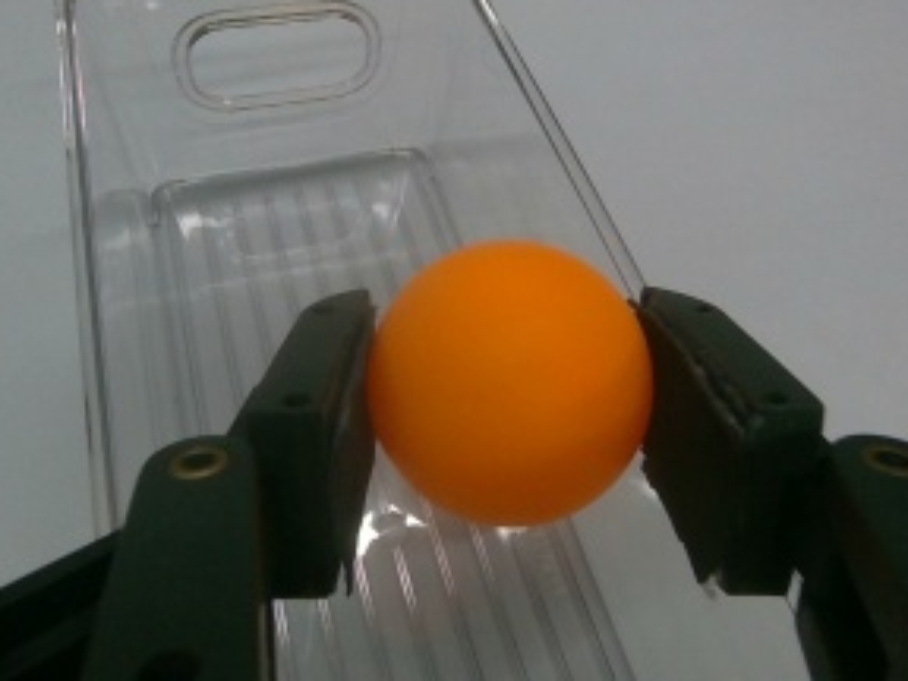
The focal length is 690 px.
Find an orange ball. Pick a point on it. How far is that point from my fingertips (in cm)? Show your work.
Where the fingertips would meet: pixel (496, 348), depth ≈ 11.4 cm
Orange ball: pixel (509, 360), depth ≈ 7.0 cm
Forward = object depth − fingertip depth = 7.0 − 11.4 = -4.4 cm
Right of the fingertips ≈ -0.2 cm
Down from the fingertips ≈ -0.2 cm
Total distance = √(forward² + right² + down²) = √((-4.4)² + (-0.2)² + (-0.2)²) = 4.4 cm
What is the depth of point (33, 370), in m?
0.184
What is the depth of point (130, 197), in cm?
21.2
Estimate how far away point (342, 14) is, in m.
0.185
